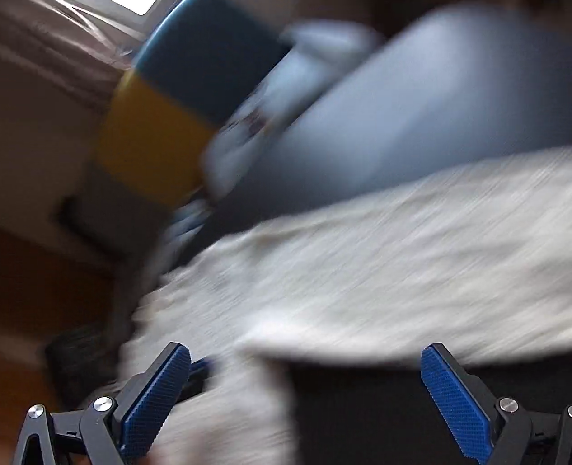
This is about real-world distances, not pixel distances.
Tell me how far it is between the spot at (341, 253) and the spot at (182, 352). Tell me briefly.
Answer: Roughly 17.7 centimetres in a straight line.
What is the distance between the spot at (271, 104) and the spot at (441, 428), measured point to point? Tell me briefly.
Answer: About 75.0 centimetres, straight-line.
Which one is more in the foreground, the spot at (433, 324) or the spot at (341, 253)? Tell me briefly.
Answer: The spot at (433, 324), I think.
